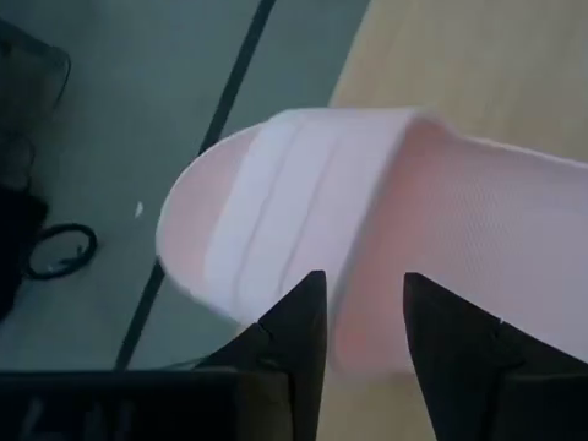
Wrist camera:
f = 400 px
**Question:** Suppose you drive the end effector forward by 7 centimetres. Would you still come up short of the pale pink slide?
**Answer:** nope

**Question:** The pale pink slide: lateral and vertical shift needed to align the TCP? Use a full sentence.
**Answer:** Along its own axes, the gripper should go toward the pale pink slide by 0 centimetres left and 2 centimetres up.

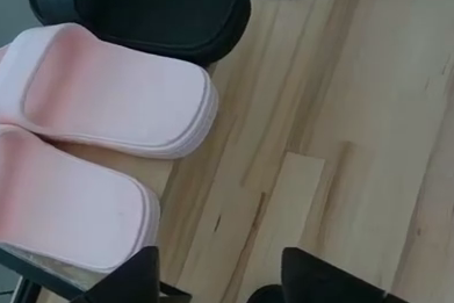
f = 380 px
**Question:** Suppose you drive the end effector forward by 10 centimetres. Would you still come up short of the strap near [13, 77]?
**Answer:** yep

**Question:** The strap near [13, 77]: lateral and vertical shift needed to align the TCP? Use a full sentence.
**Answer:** Along its own axes, the gripper should go toward the strap near [13, 77] by 15 centimetres left and 5 centimetres up.

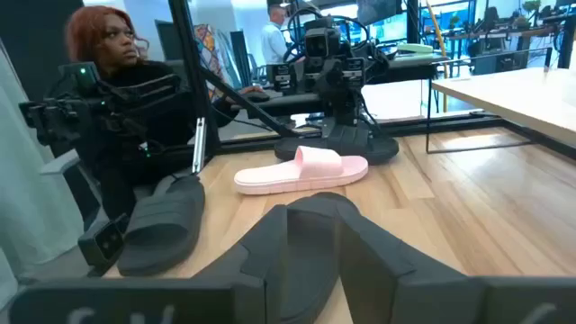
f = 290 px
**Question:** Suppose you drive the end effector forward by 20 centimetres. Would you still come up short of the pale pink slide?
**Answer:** yep

